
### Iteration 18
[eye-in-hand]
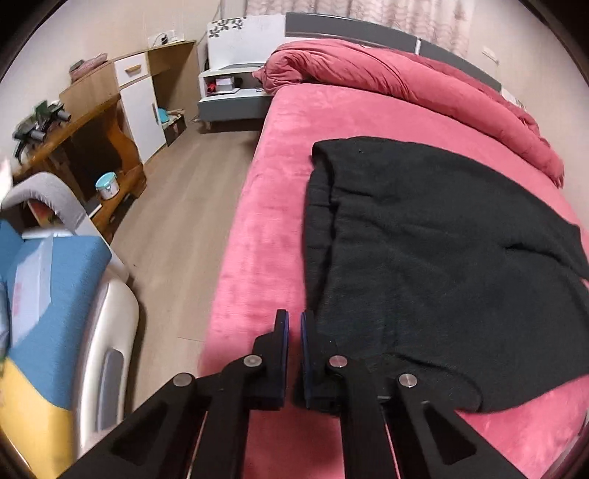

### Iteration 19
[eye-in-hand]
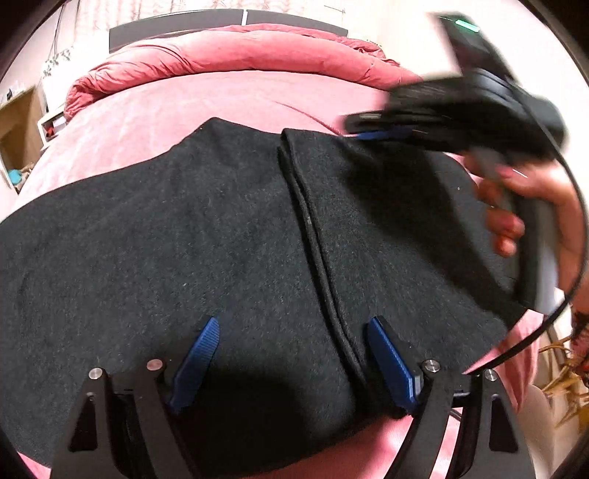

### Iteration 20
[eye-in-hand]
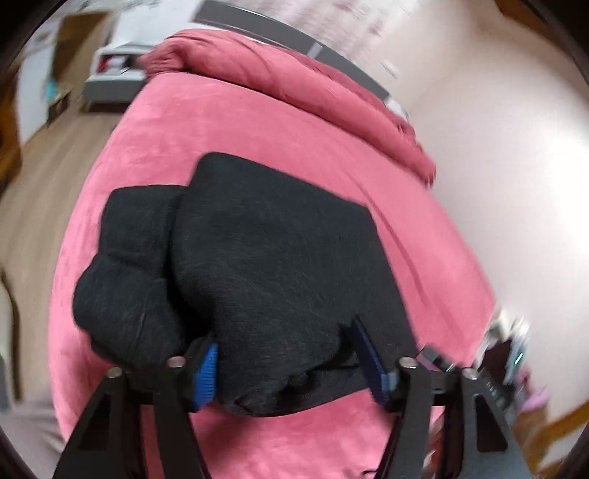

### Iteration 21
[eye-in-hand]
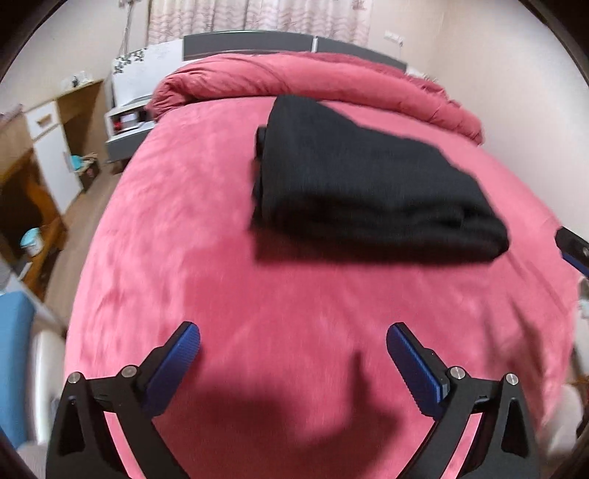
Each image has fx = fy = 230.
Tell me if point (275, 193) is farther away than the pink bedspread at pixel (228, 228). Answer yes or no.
No
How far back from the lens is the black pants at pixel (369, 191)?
About 5.4 inches from the camera.
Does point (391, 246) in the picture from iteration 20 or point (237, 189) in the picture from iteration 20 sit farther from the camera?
point (391, 246) in the picture from iteration 20
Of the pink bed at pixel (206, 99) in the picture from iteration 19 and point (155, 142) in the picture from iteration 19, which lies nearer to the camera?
It looks like point (155, 142) in the picture from iteration 19 is nearer.
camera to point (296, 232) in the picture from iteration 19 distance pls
Looks like 5.7 inches.
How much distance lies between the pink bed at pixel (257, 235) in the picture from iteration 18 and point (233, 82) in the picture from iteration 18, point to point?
About 60.0 inches.
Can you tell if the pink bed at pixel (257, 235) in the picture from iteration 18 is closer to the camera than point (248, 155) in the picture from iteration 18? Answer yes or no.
Yes
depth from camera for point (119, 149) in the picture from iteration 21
40.5 inches, roughly.
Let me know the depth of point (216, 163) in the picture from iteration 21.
I'd estimate 11.3 inches.
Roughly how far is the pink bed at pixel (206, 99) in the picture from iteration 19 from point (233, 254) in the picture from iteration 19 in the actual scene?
My estimate is 13.9 inches.
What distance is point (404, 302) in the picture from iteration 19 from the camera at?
That's 4.8 inches.
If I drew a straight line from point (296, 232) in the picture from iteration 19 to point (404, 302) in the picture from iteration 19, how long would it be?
That's roughly 3.2 inches.
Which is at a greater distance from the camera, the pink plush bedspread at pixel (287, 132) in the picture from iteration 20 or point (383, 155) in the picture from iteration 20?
Point (383, 155) in the picture from iteration 20 is deeper.
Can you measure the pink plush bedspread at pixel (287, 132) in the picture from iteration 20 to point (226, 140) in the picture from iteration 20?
Somewhere around 8.5 inches.
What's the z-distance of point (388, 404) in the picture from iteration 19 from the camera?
Its depth is about 3.3 inches.
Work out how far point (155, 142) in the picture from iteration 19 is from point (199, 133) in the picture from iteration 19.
It comes to 3.1 inches.
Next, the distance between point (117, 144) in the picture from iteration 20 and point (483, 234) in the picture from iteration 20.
About 87.9 inches apart.
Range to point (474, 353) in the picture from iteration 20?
That's 17.7 inches.
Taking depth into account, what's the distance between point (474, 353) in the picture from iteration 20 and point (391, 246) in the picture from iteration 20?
Around 17.1 inches.
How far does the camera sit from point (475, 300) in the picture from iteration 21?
Depth: 6.8 inches.
